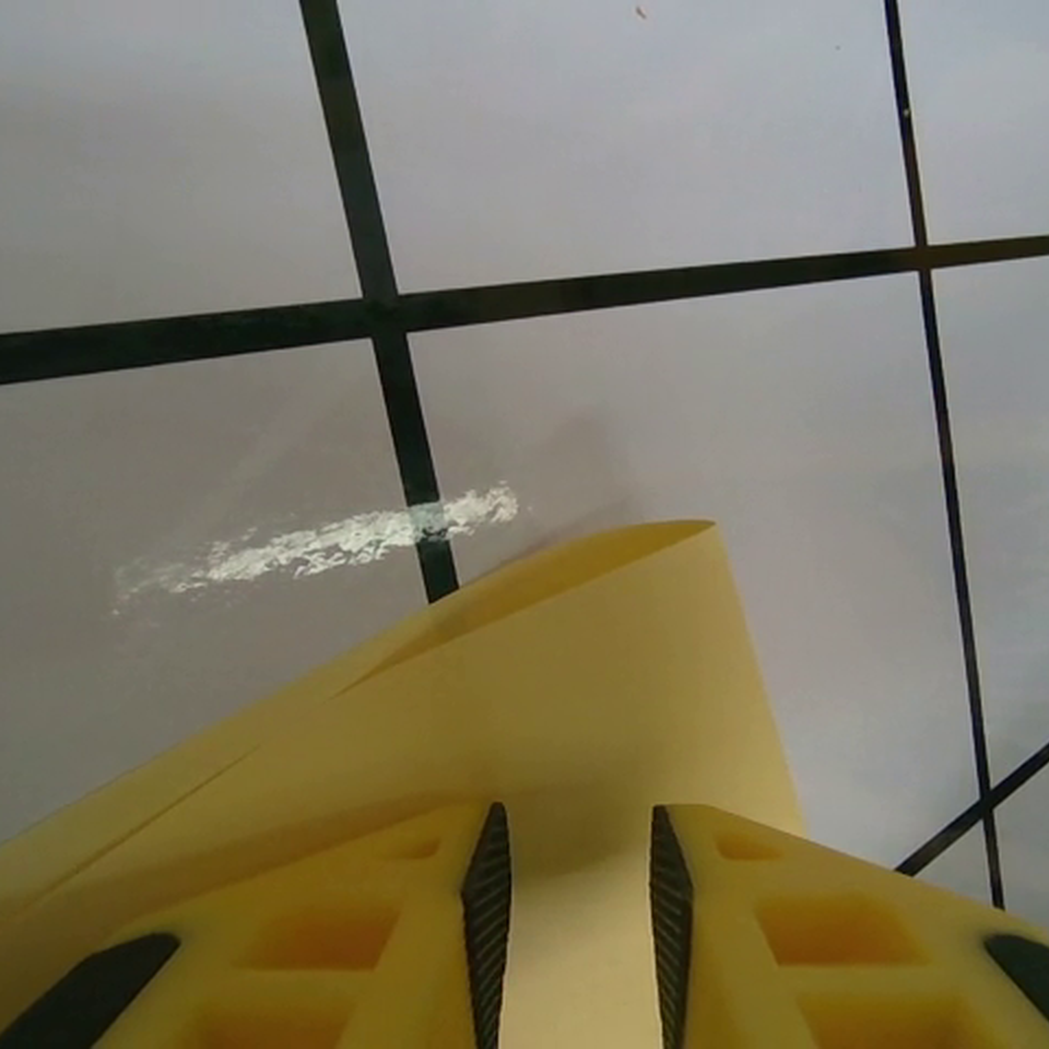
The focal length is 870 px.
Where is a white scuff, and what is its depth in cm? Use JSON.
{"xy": [359, 540], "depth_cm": 8.7}
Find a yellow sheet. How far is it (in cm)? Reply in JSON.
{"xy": [582, 689], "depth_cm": 10.2}
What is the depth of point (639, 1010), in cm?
10.9
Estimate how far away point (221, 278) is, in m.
0.079
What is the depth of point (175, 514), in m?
0.077
